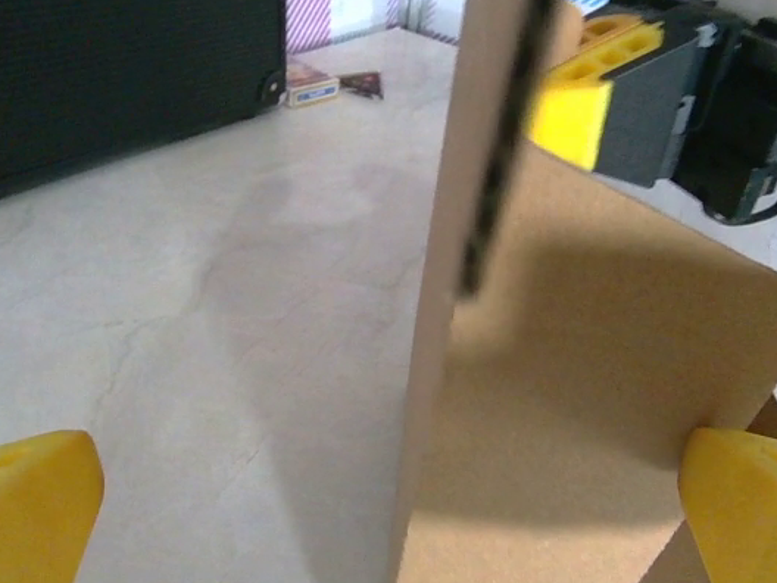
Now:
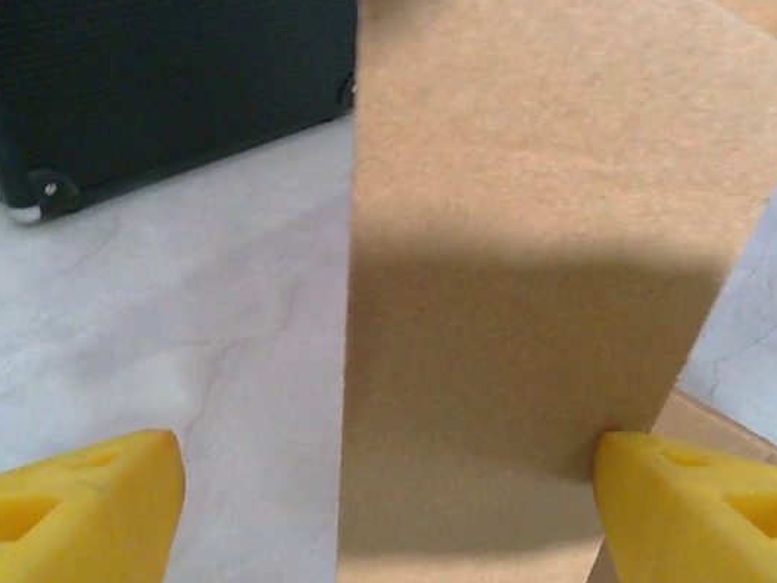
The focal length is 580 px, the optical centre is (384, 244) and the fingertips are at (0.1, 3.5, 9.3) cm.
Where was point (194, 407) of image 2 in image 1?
[105, 381]
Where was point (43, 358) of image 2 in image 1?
out of view
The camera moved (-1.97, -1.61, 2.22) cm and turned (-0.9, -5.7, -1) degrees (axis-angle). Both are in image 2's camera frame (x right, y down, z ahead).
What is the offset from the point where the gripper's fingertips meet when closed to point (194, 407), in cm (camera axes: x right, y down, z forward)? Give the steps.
In image 1: (105, 381)
Lens distortion: small
With the camera's turn undone = (105, 381) rotated by (0.9, 5.7, 1) degrees = (172, 362)
Disparity in y = 362 - 407 = -45 px
Pixels from centre = 362 - 244 = 118 px
Depth = (focal length * move down - pixels from centre * move ahead) / disparity = (580 * (-1.61) - 118 * 2.22) / (-45) = (-933.8 - 261.96) / (-45) = -1195.76 / (-45) = 26.6 cm
Right of the camera = (x - centre x) * depth / focal length = (194 - 384) * 26.6 / 580 = -8.7 cm
Down from the camera = (y - centre y) * depth / focal length = (407 - 244) * 26.6 / 580 = 7.5 cm
From the fingertips = (right, down, depth) - fingertips = (-8.7, 7.5, 26.6) - (0.1, 3.5, 9.3) = (-8.8, 4.0, 17.3) cm
Between the fingers? no
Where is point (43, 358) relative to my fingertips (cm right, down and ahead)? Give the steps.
In image 1: out of view, so can't triangulate
Depth ≈ 28.6 cm
Right of the camera ≈ -17.0 cm
Down from the camera ≈ 5.7 cm
From the fingertips = (right, down, depth) - fingertips = (-17.0, 5.7, 28.6) - (0.1, 3.5, 9.3) = (-17.1, 2.2, 19.3) cm
Between the fingers? no
